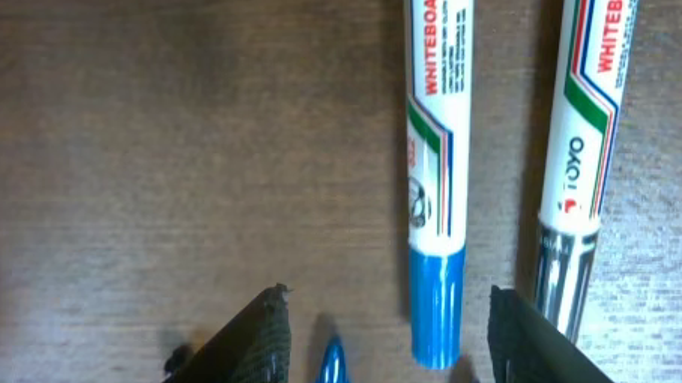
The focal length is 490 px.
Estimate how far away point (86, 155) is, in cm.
13.6
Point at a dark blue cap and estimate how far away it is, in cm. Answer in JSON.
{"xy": [434, 271], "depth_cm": 12.7}
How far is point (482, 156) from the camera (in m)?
0.131
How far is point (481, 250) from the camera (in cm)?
14.1
